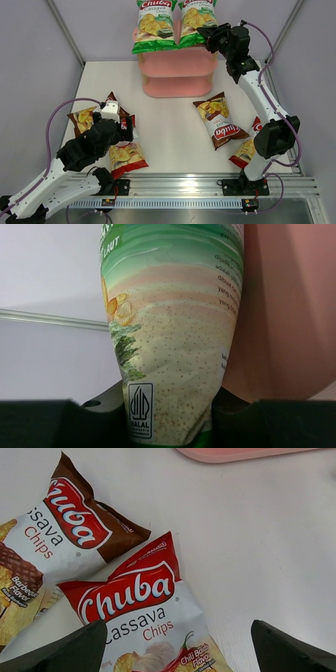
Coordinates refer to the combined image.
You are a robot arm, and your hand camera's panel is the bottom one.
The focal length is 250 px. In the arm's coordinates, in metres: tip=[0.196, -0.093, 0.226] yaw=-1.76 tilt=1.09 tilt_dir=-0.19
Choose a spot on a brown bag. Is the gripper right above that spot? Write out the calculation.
Brown bag: pixel (30, 560)
Going straight down, the gripper lands at: (180, 639)
Gap right in the picture ≈ -0.180 m
Gap up in the picture ≈ 0.088 m
Picture right, in the arm's axes = (cos(yaw), sin(yaw)) = (cos(-1.76), sin(-1.76)) = (-0.188, -0.982)
Picture up, in the arm's axes = (-sin(yaw), cos(yaw)) = (0.982, -0.188)
Move = gap right × picture right + gap up × picture up = -0.180 × (-0.188, -0.982) + 0.088 × (0.982, -0.188) = (0.120, 0.160) m
Goal = tip + move = (0.196, -0.093) + (0.120, 0.160) = (0.316, 0.067) m
Length of the move = √(0.120² + 0.160²) = 0.200 m
Lined up (within 0.02 m)? 0.200 ≥ 0.02, so no
